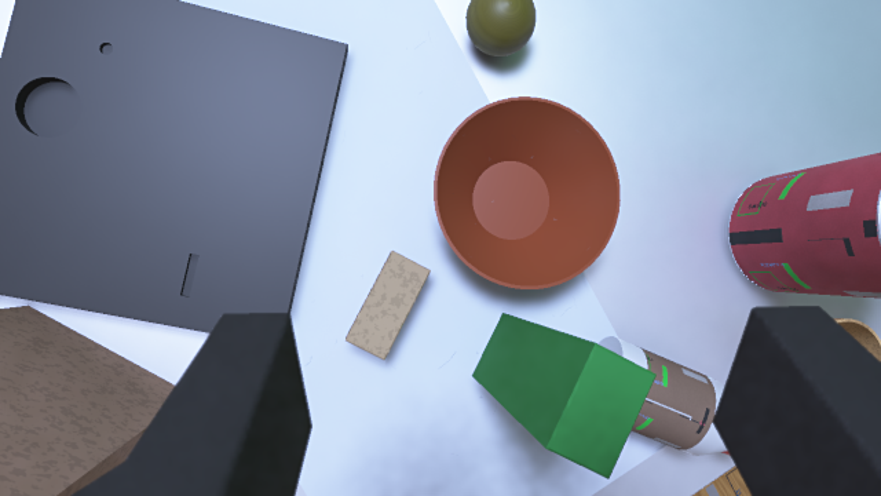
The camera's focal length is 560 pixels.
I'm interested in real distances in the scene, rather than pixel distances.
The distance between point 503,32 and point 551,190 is 0.094 m.
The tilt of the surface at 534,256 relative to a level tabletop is 53 degrees.
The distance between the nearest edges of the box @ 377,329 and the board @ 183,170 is 0.033 m.
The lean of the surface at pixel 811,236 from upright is 0 degrees.
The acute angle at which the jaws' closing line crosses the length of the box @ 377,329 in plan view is 62 degrees.
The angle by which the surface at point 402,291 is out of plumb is 90 degrees.
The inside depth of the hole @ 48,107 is 0.008 m.
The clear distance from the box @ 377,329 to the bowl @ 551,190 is 0.022 m.
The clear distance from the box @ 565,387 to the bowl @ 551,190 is 0.015 m.
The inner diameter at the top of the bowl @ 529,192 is 0.099 m.
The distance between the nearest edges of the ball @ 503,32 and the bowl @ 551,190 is 0.033 m.
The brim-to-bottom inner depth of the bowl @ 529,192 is 0.035 m.
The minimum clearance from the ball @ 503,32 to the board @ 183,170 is 0.067 m.
